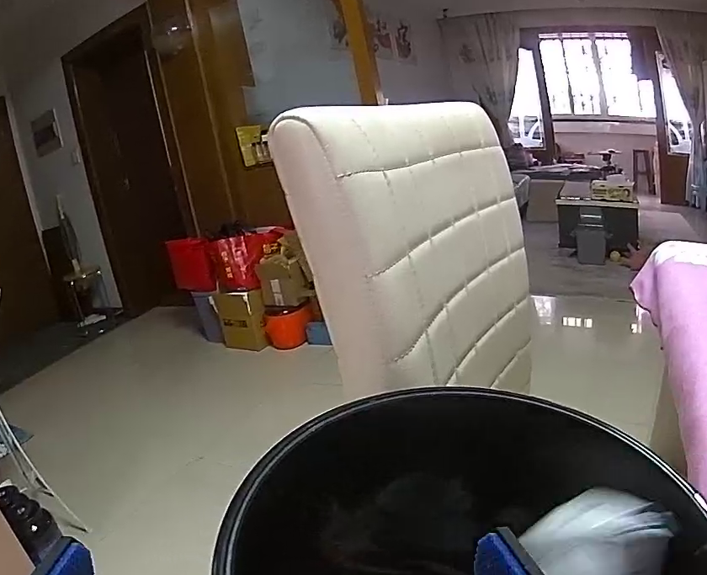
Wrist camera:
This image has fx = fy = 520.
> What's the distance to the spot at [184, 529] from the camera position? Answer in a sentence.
In camera coordinates, the spot at [184, 529] has a depth of 50.9 inches.
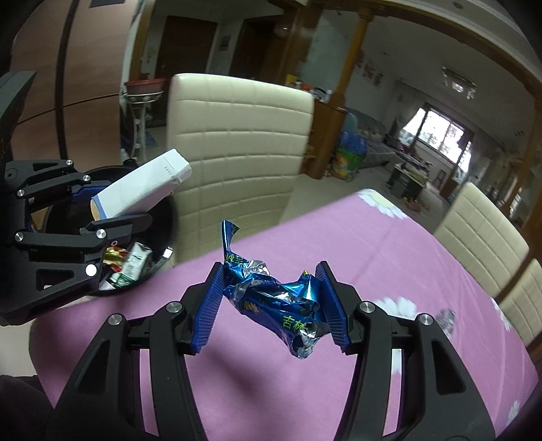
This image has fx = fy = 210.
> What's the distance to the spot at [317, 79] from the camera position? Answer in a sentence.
In camera coordinates, the spot at [317, 79] has a depth of 88.8 inches.
